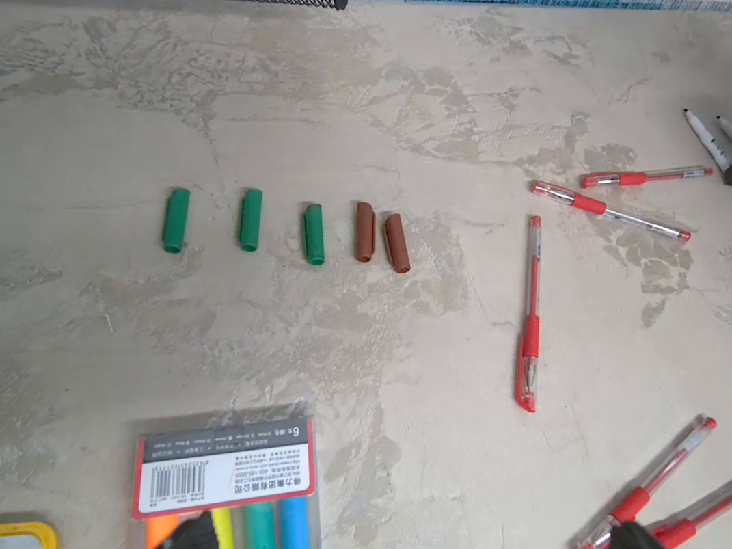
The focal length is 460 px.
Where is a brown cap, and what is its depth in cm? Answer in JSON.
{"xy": [393, 232], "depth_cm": 33.6}
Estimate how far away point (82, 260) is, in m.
0.290
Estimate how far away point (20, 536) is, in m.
0.224
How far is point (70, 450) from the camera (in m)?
0.250
